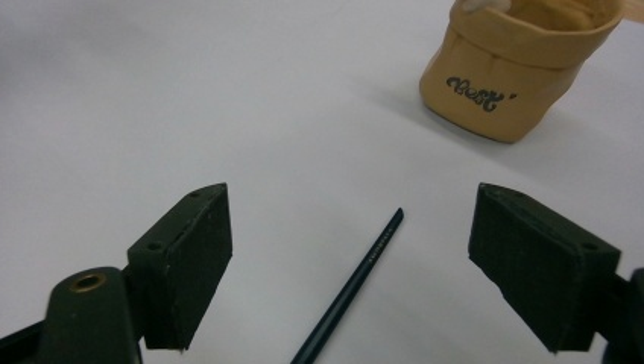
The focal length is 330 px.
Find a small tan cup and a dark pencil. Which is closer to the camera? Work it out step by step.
Small tan cup: at (501, 70), depth ≈ 17.3 cm
Dark pencil: at (316, 340), depth ≈ 14.7 cm
Depths: 14.7 < 17.3
Closer: dark pencil
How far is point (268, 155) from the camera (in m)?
0.214
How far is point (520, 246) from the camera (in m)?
0.079
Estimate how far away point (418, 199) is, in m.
0.189
